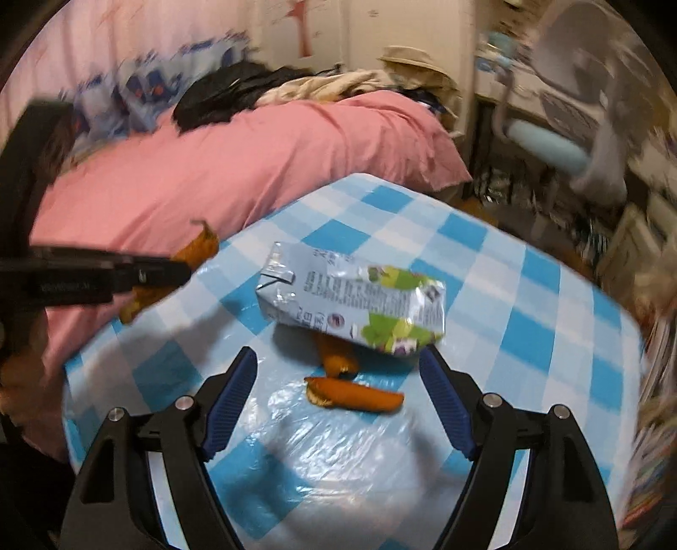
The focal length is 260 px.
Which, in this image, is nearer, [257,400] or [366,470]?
[366,470]

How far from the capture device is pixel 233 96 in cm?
70.7

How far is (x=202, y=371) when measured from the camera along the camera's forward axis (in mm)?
185

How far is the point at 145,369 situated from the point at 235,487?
0.132 metres

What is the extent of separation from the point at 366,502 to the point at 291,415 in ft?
0.265

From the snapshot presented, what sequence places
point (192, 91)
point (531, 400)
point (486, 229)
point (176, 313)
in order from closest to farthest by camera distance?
1. point (531, 400)
2. point (176, 313)
3. point (486, 229)
4. point (192, 91)

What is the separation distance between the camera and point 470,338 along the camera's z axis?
7.94 inches

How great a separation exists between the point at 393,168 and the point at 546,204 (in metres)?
0.568

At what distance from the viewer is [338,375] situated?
175mm

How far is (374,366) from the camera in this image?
0.191 m

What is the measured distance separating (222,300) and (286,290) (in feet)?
0.341

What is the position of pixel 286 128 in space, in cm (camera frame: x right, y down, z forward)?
(-10.7, -32.0, 46.0)

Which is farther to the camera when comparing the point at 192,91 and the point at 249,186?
the point at 192,91

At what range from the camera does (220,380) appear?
87 mm

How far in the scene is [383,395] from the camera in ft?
0.517

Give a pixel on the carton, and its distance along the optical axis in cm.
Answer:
(356, 303), 17.7 cm

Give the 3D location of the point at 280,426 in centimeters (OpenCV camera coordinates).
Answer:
(-4.0, 9.9, 15.9)

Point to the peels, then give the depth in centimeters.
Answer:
(353, 396), 15.7 centimeters

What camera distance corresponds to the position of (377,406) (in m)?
0.156
